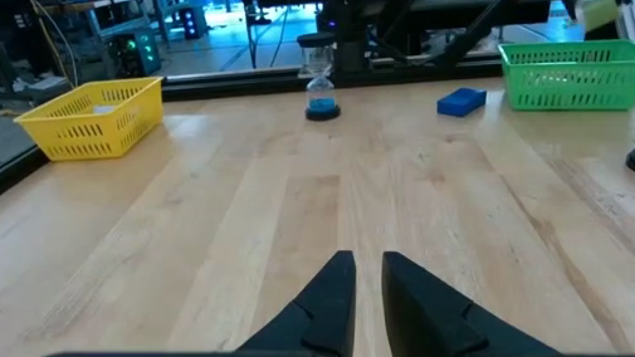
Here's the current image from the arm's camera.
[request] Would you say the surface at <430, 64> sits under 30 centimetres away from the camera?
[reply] No.
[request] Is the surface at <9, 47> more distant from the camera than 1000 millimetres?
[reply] Yes.
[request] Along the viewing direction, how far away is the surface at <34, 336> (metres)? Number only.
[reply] 0.240
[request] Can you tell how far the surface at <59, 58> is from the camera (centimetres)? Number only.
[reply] 342.8
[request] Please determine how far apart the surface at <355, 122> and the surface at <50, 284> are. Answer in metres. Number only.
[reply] 0.341
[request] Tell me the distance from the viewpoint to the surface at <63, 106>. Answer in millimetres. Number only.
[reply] 516
